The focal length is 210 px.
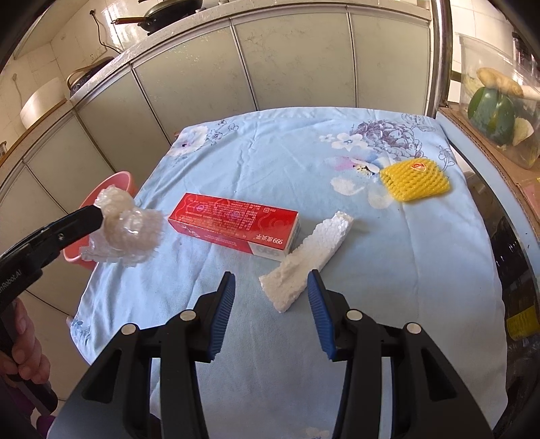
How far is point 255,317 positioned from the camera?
155 mm

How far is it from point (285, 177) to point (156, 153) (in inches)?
31.95

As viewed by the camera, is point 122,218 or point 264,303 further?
point 264,303

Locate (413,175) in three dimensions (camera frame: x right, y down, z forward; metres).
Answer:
(0.152, -0.051, 0.179)

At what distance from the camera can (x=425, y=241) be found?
158mm

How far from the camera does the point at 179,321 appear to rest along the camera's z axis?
7.1cm

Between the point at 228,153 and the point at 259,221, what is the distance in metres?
0.167

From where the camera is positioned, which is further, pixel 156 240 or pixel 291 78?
pixel 291 78

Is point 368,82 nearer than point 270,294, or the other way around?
point 270,294

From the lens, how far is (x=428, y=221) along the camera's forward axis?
0.552 ft

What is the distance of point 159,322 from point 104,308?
0.317 feet

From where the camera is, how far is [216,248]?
205 millimetres

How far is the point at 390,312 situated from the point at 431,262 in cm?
6.3

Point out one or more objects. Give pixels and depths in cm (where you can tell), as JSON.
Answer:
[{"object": "red box", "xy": [236, 225], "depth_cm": 18.7}, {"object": "wad", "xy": [130, 230], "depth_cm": 10.6}, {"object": "blue flowered cloth", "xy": [388, 270], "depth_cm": 15.4}, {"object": "white foam strip", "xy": [304, 263], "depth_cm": 16.3}, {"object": "yellow foam net", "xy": [415, 182]}]

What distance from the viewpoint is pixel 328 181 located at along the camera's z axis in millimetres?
230

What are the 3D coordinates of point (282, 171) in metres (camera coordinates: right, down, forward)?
(0.015, -0.065, 0.254)

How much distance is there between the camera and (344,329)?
0.237ft

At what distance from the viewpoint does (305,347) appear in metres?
0.133
